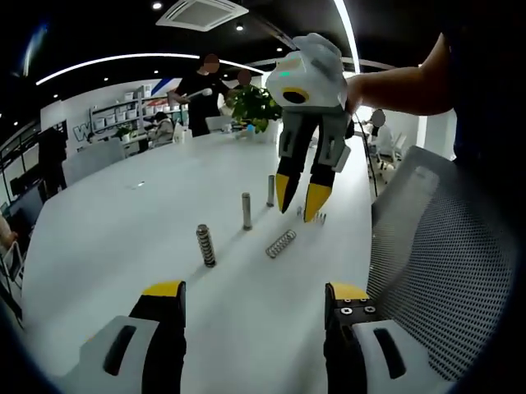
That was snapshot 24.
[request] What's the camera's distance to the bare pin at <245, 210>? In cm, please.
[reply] 25.0
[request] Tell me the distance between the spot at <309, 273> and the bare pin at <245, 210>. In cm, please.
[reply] 12.3
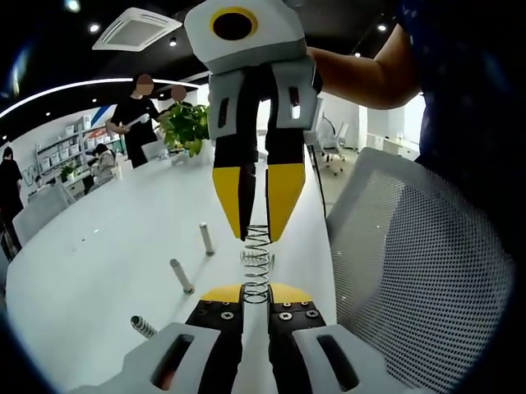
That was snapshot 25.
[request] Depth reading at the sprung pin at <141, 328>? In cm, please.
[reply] 10.2
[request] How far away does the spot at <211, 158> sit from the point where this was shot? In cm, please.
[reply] 84.1
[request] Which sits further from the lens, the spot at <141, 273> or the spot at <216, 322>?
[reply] spot at <141, 273>
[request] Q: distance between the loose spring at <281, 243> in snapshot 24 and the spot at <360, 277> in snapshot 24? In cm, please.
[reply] 11.9
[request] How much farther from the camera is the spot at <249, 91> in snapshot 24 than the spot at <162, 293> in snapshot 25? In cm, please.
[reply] 54.7
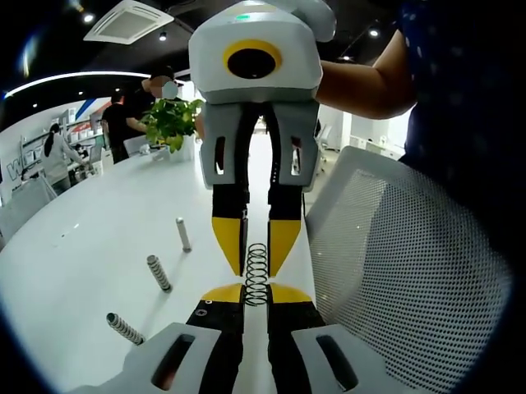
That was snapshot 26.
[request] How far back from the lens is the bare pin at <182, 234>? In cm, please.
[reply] 24.0
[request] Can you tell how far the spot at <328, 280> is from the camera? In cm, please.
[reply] 21.2
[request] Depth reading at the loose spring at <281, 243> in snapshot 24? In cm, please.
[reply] 23.6
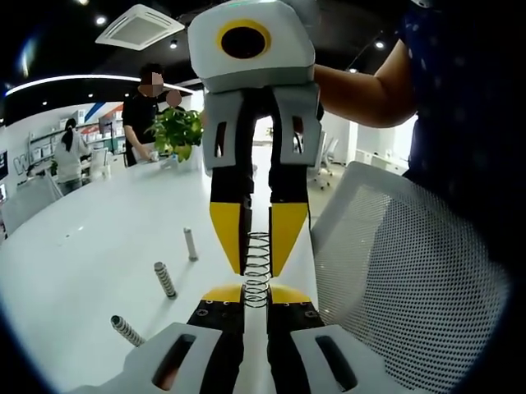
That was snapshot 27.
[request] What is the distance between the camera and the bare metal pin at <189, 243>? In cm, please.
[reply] 24.6
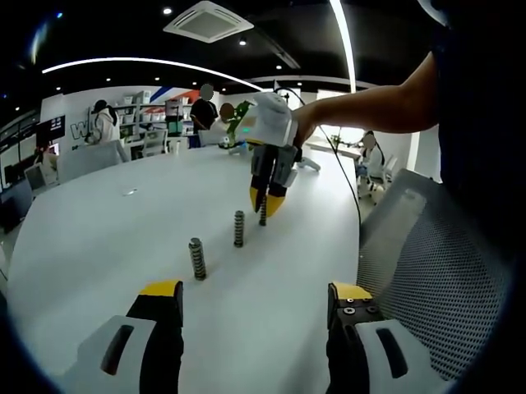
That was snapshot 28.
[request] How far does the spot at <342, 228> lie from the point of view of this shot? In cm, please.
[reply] 34.0
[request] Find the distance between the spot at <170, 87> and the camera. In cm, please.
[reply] 403.2
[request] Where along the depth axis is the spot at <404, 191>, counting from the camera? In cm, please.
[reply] 25.6
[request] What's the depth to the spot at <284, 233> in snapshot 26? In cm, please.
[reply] 11.4
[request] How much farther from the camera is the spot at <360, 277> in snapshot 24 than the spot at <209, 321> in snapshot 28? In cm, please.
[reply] 3.1
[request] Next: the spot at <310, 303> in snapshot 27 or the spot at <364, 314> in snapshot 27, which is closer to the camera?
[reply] spot at <310, 303> in snapshot 27
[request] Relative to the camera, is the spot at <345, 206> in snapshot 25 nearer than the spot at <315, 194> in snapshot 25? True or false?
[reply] true
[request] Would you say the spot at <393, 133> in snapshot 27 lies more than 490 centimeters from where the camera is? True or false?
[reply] false
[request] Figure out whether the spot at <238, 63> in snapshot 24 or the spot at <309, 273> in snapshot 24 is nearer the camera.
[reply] spot at <309, 273> in snapshot 24
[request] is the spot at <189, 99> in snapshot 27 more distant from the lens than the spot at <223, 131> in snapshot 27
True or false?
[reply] true
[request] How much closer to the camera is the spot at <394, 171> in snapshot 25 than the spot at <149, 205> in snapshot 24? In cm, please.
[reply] 13.6
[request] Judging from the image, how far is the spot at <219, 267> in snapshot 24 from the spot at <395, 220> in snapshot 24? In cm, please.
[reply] 29.3
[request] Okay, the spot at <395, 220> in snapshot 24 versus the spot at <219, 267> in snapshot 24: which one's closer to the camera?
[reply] spot at <219, 267> in snapshot 24
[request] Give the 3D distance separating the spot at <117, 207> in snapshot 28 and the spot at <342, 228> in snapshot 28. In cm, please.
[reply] 54.1
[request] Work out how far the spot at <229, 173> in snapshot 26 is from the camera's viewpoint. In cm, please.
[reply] 11.4
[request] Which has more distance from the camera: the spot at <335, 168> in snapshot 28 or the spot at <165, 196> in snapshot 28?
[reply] spot at <335, 168> in snapshot 28
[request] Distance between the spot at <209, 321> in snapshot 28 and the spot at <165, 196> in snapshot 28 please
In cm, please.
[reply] 37.5
